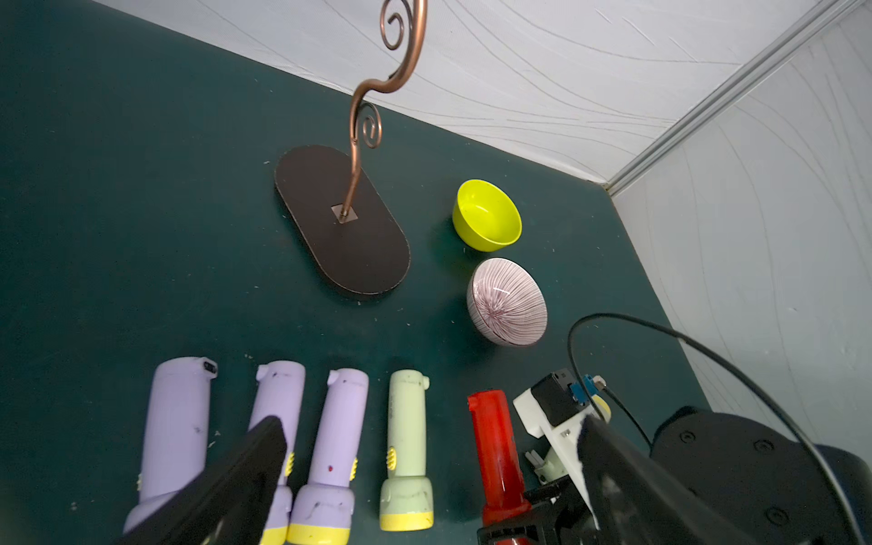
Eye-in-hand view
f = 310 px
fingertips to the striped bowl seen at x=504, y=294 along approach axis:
12 in
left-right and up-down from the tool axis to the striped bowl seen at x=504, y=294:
Right 4 in, down 6 in
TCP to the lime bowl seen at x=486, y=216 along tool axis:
17 in
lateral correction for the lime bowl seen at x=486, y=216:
Right
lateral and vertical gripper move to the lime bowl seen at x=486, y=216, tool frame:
Right 4 in, down 3 in
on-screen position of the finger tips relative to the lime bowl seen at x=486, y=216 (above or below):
Below
